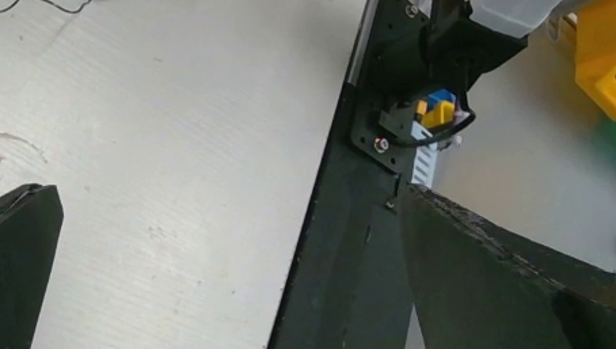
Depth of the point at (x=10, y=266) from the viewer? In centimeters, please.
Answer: 11.3
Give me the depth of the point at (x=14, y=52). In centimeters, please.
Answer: 36.8
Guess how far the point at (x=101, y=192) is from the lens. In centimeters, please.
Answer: 38.9
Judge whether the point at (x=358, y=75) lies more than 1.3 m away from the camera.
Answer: No
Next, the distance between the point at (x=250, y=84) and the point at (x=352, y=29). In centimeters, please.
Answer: 14.7
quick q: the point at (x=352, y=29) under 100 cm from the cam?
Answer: Yes
